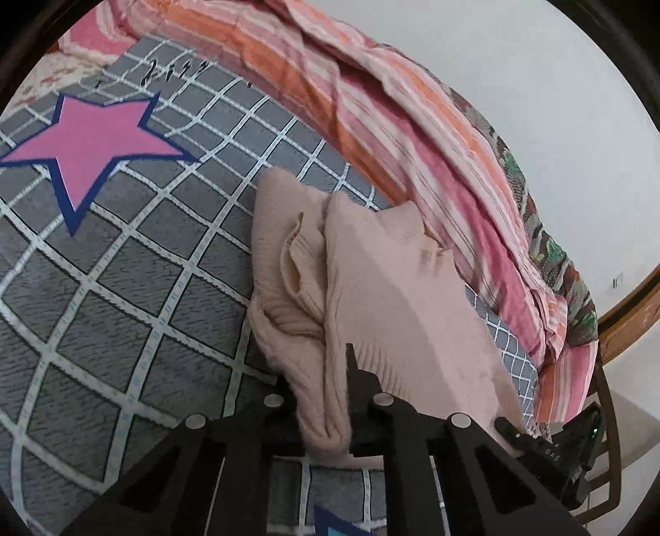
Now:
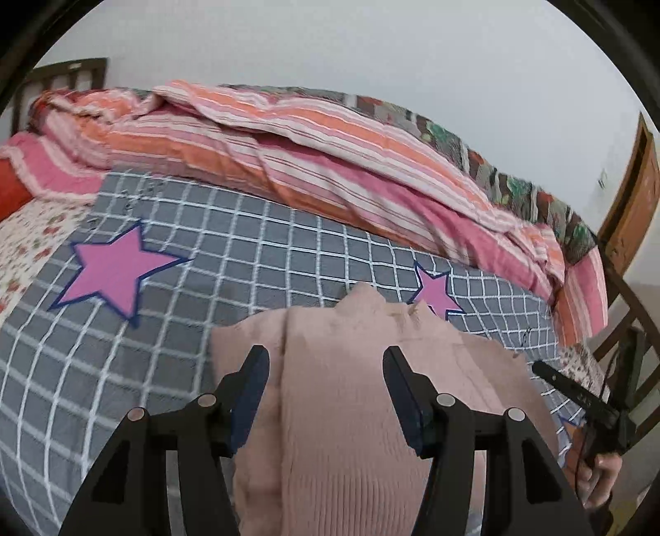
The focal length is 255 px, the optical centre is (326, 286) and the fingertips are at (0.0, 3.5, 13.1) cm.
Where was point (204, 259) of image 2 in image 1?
[218, 170]
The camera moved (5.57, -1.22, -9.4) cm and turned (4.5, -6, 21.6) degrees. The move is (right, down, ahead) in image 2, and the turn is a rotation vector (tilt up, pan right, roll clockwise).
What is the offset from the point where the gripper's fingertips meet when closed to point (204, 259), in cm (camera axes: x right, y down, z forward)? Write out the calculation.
In image 1: (218, 170)
Lens distortion: too large to triangulate
Depth ≈ 29.3 cm
Right of the camera ≈ -15.3 cm
Down from the camera ≈ -3.4 cm
From the fingertips = (right, down, depth) - fingertips = (-15.3, -3.4, 29.3) - (0.0, 3.5, 13.1) = (-15.3, -6.9, 16.2) cm
Would the fingertips close on that exact spot? no
